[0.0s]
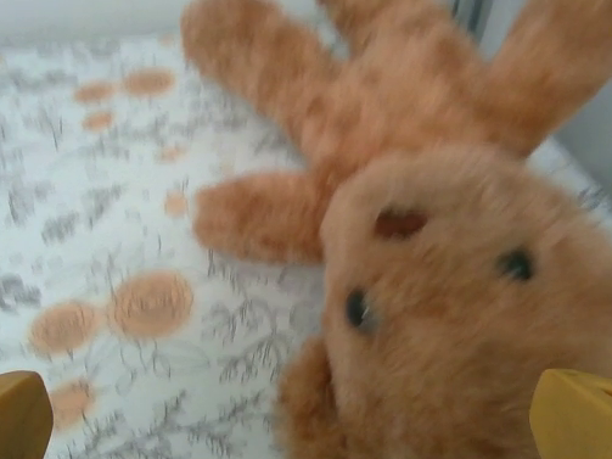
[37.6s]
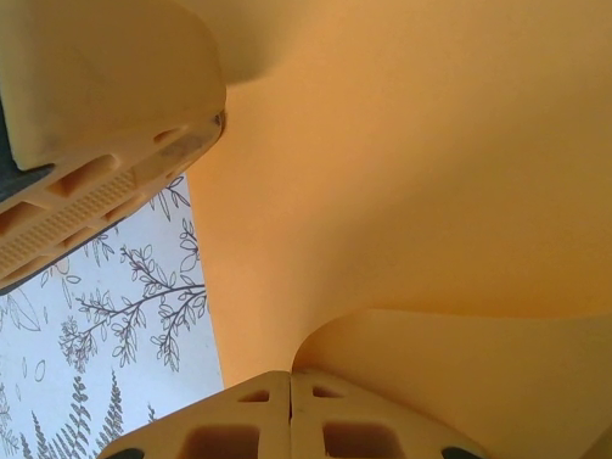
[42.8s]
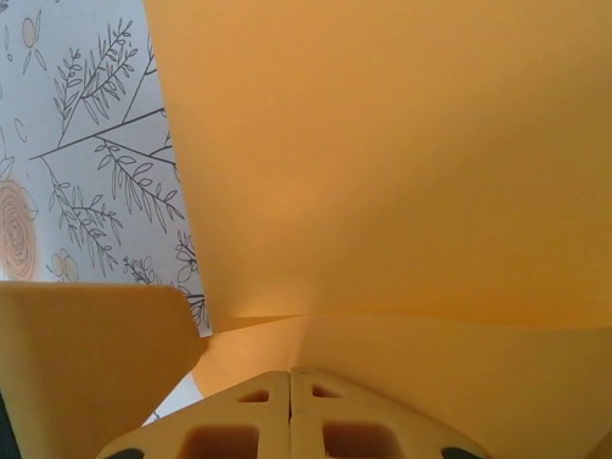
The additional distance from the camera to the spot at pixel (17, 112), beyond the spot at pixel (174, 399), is 4cm.
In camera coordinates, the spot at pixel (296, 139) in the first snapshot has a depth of 27cm.
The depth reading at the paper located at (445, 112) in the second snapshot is 7cm.
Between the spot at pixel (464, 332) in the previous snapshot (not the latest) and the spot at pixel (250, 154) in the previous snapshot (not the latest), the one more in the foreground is the spot at pixel (464, 332) in the previous snapshot (not the latest).
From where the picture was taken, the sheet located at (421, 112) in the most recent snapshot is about 7cm away.
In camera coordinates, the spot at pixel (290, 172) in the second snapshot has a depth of 9cm.
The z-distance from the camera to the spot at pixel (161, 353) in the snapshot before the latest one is 12cm.
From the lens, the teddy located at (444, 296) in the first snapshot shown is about 14cm away.
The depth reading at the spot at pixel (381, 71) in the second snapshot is 8cm.
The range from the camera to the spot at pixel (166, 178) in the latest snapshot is 11cm.
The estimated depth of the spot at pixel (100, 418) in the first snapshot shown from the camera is 19cm.
